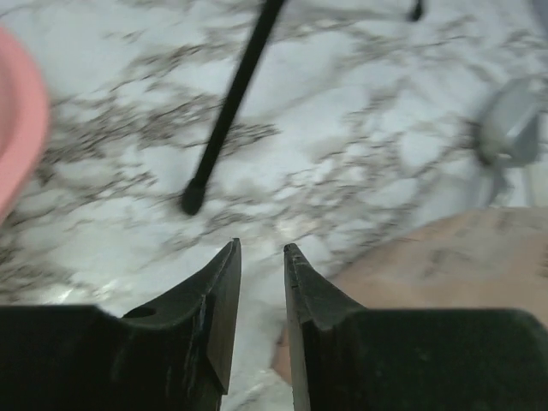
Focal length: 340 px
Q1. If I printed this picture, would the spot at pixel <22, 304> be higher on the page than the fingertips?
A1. no

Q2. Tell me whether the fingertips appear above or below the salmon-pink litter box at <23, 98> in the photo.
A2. below

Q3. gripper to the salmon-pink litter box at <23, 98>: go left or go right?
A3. left

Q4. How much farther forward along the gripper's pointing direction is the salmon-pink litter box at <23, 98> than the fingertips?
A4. ~7.0 centimeters

